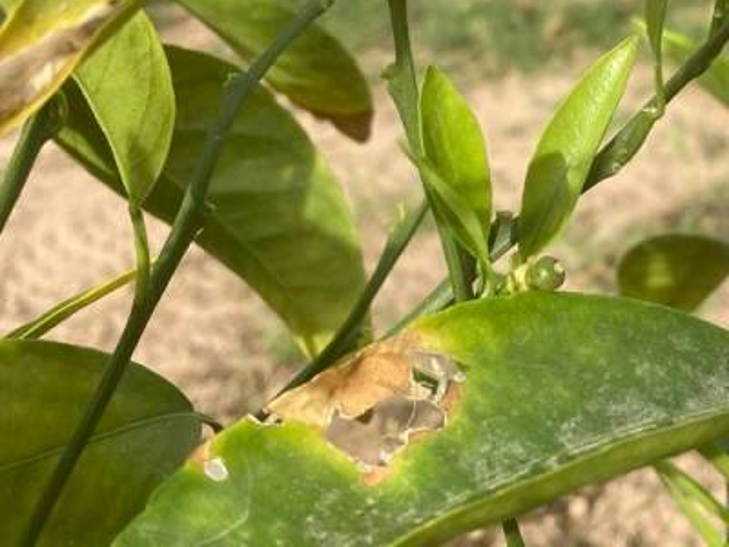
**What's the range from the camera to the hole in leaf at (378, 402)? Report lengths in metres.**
0.353

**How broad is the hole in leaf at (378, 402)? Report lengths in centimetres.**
1.7

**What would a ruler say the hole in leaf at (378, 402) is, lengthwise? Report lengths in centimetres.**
2.6

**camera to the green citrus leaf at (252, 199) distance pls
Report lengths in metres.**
0.429

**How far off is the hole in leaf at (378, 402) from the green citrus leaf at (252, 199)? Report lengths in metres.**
0.085

